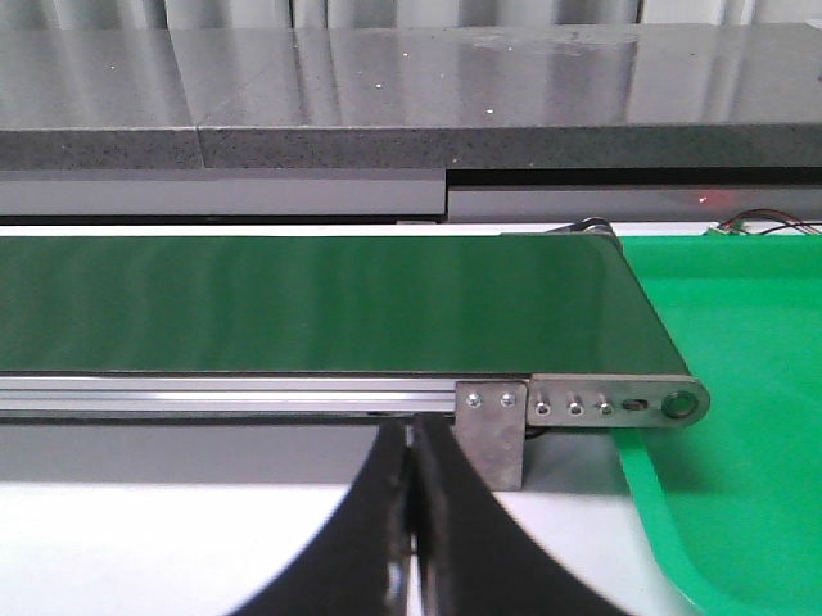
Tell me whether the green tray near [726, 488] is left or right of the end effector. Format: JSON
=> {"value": "right"}
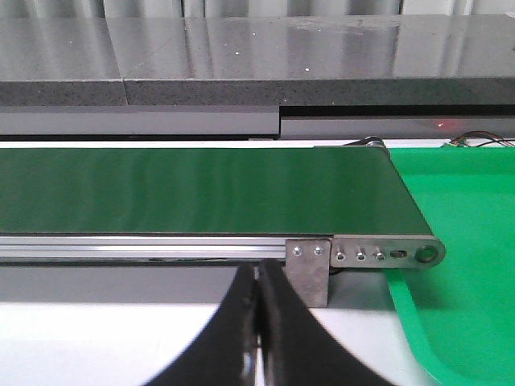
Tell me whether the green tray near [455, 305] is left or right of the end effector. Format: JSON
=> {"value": "right"}
